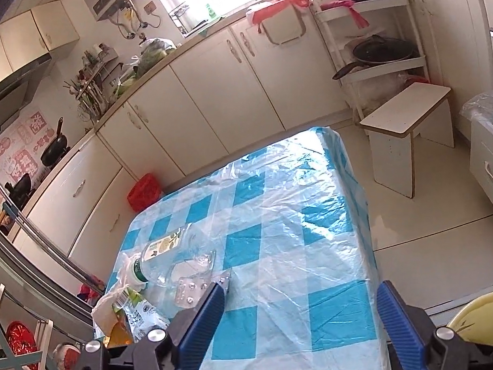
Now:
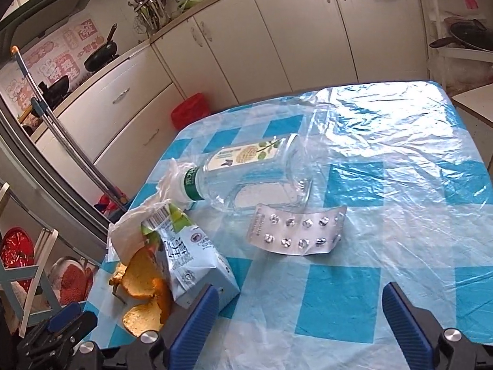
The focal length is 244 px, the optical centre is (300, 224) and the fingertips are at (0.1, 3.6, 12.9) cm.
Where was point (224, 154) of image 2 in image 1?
[152, 246]
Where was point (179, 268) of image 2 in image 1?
[136, 329]
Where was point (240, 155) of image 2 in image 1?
[160, 246]
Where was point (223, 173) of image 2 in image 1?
[157, 259]
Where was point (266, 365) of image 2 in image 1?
out of view
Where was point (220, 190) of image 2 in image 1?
[161, 272]
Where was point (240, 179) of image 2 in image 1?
[170, 261]
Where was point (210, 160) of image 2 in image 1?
[145, 251]
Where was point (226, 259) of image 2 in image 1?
[168, 319]
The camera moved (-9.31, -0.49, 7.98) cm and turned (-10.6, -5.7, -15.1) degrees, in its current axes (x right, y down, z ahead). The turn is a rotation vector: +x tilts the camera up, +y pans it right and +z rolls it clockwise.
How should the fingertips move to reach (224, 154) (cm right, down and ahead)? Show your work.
Match in image 1: (152, 246)
Lens distortion: too large to triangulate
Depth ≈ 22.5 cm
Right of the camera ≈ -7.6 cm
Down from the camera ≈ -6.9 cm
From the fingertips = (right, down, depth) - fingertips = (-7.6, -6.9, 22.5) - (0.1, 3.6, 12.9) = (-7.7, -10.5, 9.6) cm
Between the fingers? no
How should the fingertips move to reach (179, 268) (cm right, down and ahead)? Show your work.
Match in image 1: (136, 329)
Lens distortion: too large to triangulate
Depth ≈ 16.2 cm
Right of the camera ≈ -8.9 cm
Down from the camera ≈ 3.3 cm
From the fingertips = (right, down, depth) - fingertips = (-8.9, 3.3, 16.2) - (0.1, 3.6, 12.9) = (-9.0, -0.3, 3.3) cm
Between the fingers? no
